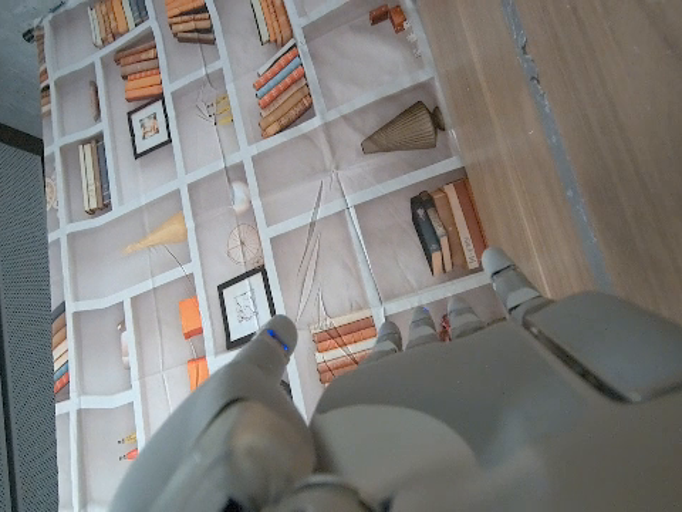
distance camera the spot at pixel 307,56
~59.3 cm
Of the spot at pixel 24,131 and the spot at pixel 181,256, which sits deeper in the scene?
the spot at pixel 24,131
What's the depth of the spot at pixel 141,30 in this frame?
~73.1 cm
